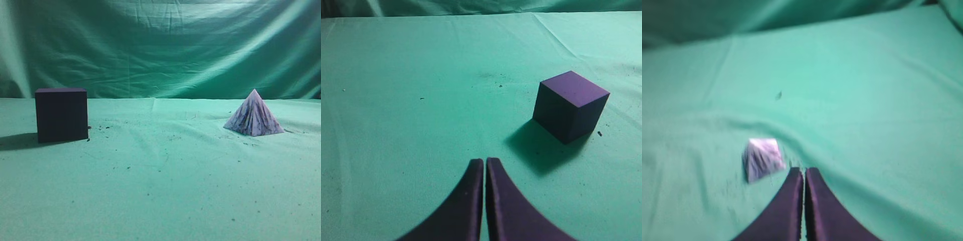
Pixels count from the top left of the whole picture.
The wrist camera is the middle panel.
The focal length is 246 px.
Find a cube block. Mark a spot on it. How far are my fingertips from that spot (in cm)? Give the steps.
Where the fingertips would meet: pixel (486, 177), depth ≈ 12.0 cm
Cube block: pixel (570, 105), depth ≈ 27.6 cm
Ahead = object depth - fingertip depth = 27.6 - 12.0 = 15.6 cm
Right of the fingertips ≈ 9.8 cm
Down from the fingertips ≈ -3.9 cm
Total distance = √(ahead² + right² + down²) = √(15.6² + 9.8² + (-3.9)²) = 18.8 cm
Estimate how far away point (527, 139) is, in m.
0.314
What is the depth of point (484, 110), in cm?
35.9
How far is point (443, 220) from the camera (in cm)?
6.9
